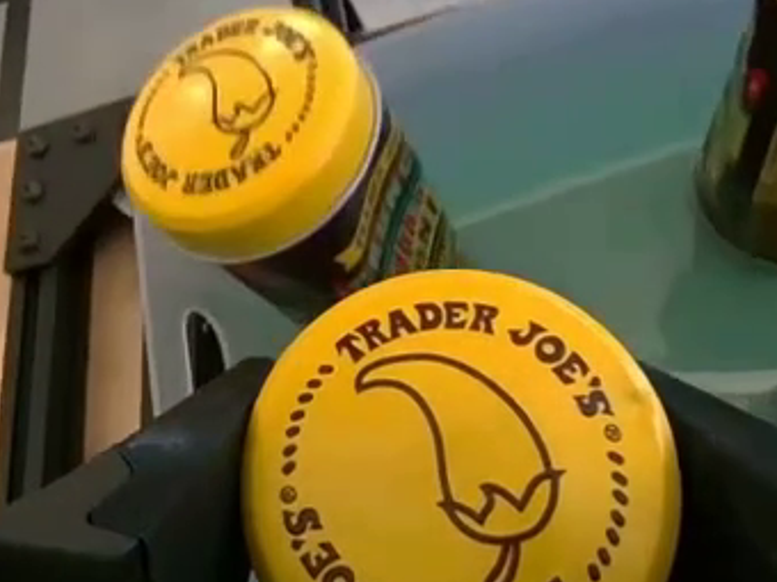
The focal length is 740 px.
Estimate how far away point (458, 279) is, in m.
0.089
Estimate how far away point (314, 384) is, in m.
0.085
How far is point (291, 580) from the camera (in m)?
0.078
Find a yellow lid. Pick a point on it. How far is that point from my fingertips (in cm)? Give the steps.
Where the fingertips would meet: at (424, 397), depth ≈ 11.0 cm
Yellow lid: at (465, 475), depth ≈ 7.8 cm
Forward = object depth - fingertip depth = 7.8 - 11.0 = -3.2 cm
Right of the fingertips ≈ 0.1 cm
Down from the fingertips ≈ 0.3 cm
Straight-line distance = sqrt(forward^2 + right^2 + down^2) = sqrt((-3.2)^2 + 0.1^2 + 0.3^2) = 3.2 cm
